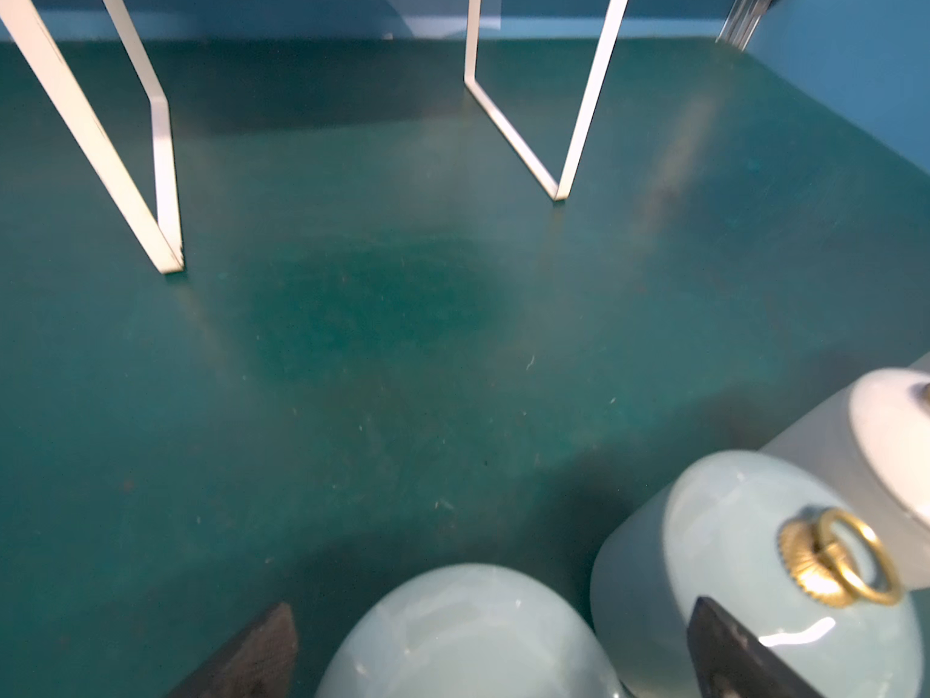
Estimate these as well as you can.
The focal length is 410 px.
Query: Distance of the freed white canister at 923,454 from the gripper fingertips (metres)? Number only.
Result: 0.154
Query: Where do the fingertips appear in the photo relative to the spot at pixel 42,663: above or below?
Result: above
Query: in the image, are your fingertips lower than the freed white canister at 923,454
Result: yes
